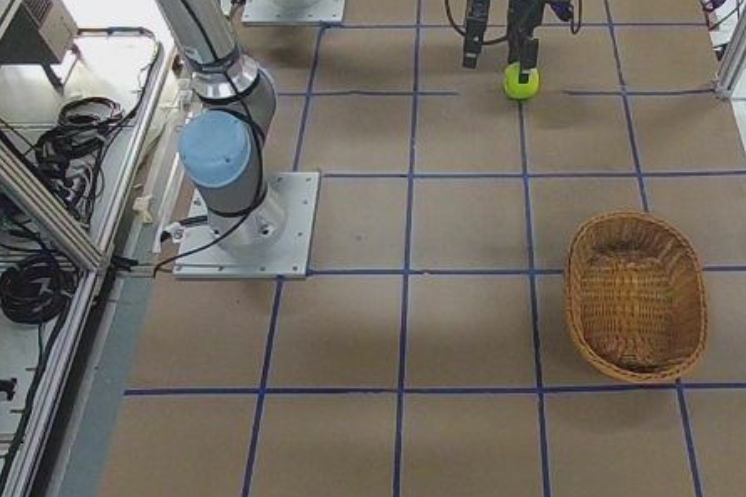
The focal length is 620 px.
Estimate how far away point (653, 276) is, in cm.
115.4
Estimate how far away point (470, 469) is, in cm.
99.9
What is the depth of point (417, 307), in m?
1.15
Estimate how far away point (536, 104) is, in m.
1.40
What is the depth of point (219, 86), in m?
1.05
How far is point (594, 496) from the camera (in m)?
0.97
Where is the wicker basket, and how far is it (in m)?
(636, 292), 1.136 m
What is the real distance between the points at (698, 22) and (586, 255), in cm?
80.4
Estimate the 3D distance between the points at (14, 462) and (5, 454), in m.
0.04
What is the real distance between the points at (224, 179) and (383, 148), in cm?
40.3
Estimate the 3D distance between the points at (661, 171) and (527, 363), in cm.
53.4
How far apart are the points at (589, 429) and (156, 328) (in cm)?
79.2
